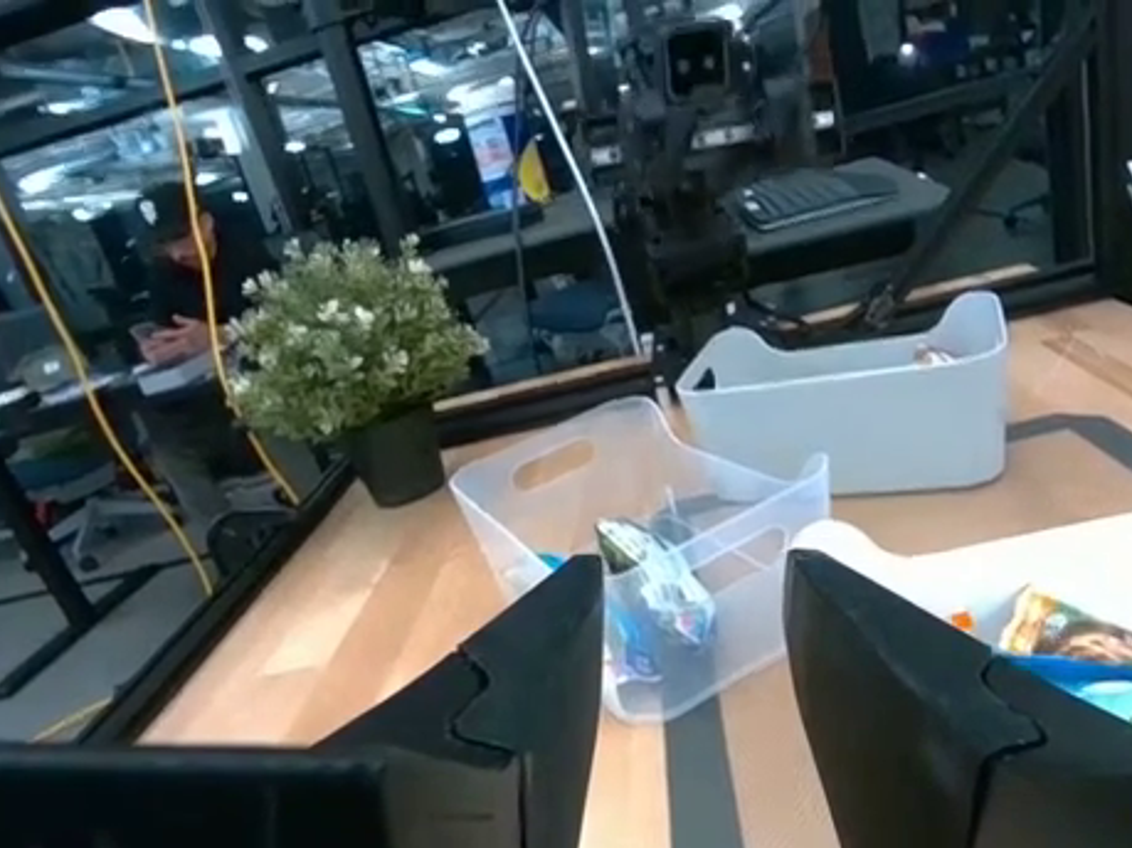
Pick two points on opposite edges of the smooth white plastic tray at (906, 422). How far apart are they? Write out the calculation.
Physical span ≈ 18.1 cm
Edge pixels: (693, 431), (1005, 384)
Apparent span = √((1005 - 693)² + (431 - 384)²) = 316 px
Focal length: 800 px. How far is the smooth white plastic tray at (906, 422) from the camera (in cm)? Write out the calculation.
Depth = focal length · physical span / apparent span = 800 · 18.1 / 316 = 45.8 cm
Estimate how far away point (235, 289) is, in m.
2.756
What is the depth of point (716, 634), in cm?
37.0
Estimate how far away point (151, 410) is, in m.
2.123
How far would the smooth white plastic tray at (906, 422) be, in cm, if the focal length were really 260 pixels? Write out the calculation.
Depth = focal length · physical span / apparent span = 260 · 18.1 / 316 = 14.9 cm
